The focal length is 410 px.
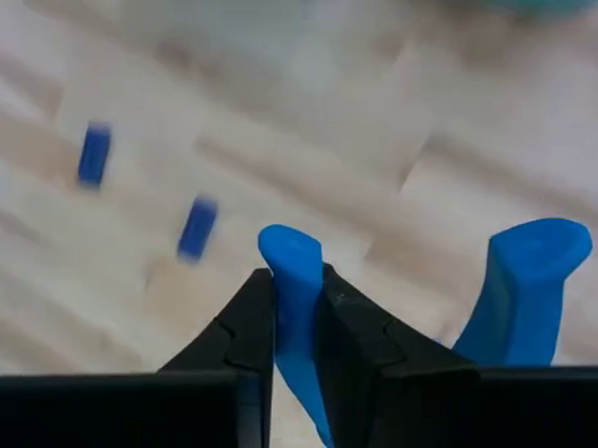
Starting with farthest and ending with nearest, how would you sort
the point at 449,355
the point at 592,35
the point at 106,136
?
the point at 106,136 > the point at 592,35 > the point at 449,355

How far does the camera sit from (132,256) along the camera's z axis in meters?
0.329

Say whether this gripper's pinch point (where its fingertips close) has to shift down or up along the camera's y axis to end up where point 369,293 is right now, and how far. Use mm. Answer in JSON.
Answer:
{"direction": "down", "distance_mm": 32}

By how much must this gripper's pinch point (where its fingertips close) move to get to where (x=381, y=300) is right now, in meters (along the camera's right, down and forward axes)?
(0.059, 0.037, 0.192)

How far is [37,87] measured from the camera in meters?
0.331

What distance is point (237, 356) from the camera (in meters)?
0.063

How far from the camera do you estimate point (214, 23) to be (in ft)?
1.001

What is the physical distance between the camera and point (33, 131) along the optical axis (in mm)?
335

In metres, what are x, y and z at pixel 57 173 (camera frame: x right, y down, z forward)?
(-0.209, -0.044, 0.334)

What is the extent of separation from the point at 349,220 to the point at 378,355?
9.35 inches

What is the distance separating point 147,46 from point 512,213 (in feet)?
0.971

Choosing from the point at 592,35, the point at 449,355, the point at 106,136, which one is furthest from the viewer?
the point at 106,136

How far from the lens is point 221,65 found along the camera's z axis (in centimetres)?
30.7

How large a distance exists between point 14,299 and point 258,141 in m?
0.269

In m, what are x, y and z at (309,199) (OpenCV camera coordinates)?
(0.007, -0.018, 0.304)

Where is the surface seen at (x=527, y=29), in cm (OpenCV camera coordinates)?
(14.6, -12.6, 27.6)

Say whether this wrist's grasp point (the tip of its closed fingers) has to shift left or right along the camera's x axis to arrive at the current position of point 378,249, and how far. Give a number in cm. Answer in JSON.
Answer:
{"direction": "right", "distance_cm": 5.6}

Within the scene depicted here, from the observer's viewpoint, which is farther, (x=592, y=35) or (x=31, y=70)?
(x=31, y=70)

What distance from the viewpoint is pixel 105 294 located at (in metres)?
0.335

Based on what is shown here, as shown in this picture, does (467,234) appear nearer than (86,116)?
Yes

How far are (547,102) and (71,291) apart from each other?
389mm

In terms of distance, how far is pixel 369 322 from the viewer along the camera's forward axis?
0.077 meters

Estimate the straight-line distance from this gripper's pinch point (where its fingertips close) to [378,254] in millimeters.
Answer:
198

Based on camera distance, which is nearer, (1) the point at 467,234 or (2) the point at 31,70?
(1) the point at 467,234

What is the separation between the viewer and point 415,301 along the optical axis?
0.298m

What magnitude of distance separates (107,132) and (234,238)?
0.450 ft

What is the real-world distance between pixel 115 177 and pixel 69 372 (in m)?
0.182
